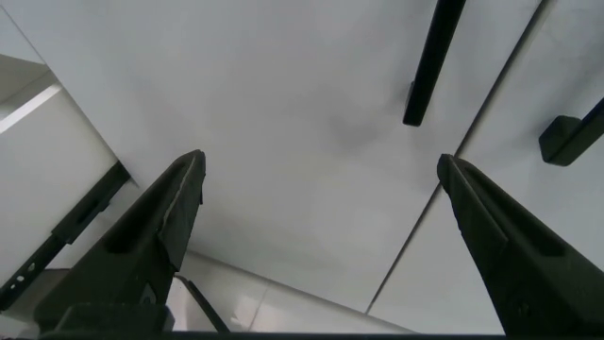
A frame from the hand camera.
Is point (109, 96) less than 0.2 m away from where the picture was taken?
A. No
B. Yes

A

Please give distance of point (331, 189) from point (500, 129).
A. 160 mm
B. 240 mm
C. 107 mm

A

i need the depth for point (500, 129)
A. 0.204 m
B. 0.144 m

A

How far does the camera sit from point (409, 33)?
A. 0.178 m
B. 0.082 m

A

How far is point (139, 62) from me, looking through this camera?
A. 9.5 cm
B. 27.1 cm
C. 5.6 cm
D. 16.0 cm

B

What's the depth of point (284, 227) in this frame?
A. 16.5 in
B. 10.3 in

A

